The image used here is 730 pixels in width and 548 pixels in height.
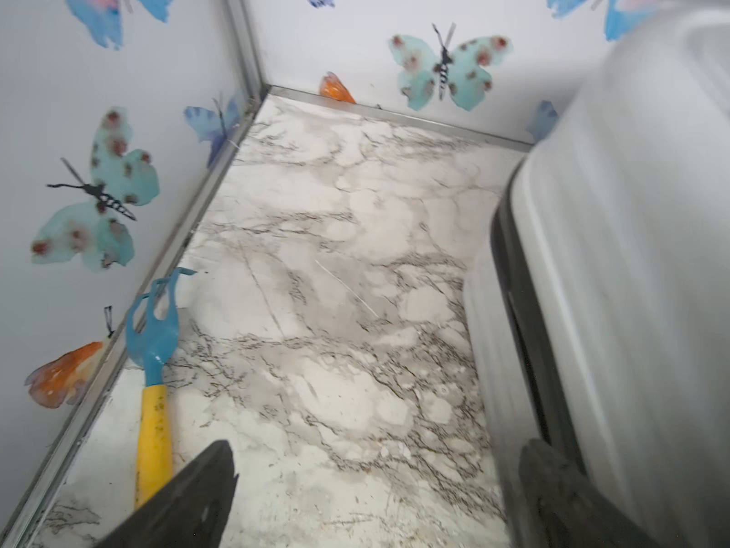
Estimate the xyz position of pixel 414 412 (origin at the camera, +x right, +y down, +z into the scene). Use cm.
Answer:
(4.5, 11.7, 27.4)

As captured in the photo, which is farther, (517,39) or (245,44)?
(245,44)

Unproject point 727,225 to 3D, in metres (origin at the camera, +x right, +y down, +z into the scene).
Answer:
(0.102, -0.013, 0.084)

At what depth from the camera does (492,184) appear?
394 millimetres

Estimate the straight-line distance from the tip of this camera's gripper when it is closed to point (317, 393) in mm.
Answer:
194

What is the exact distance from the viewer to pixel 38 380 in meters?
0.27

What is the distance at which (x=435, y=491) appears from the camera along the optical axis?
0.25 metres

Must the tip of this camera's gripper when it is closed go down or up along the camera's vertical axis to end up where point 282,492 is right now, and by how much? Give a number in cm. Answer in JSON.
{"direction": "down", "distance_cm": 11.3}

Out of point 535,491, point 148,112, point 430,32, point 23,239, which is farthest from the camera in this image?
point 430,32

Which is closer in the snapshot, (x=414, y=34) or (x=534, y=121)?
(x=414, y=34)

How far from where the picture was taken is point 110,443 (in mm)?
254

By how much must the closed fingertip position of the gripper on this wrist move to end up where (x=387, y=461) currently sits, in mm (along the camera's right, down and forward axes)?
(17, 97, 163)

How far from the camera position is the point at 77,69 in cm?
25.7

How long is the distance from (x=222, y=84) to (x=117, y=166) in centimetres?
17.9

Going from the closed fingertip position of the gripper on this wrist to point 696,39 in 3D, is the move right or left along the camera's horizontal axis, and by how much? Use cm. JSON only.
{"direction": "right", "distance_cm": 11.3}

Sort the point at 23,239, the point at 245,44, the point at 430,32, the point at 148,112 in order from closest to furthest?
the point at 23,239 < the point at 148,112 < the point at 430,32 < the point at 245,44

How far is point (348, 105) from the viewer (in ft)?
1.45

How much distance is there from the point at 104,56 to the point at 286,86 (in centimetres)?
23.0

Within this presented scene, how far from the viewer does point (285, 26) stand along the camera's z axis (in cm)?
40.0

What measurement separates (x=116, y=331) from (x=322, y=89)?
0.39m

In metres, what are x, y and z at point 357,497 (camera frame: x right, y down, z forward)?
(-0.006, 0.169, 0.246)

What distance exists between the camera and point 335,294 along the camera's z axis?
317 millimetres

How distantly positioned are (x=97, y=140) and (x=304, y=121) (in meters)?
0.23

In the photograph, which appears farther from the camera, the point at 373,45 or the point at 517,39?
the point at 373,45

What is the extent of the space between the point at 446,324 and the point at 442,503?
14.3 cm

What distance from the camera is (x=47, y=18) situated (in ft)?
0.76

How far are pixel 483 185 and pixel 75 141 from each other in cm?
41.8
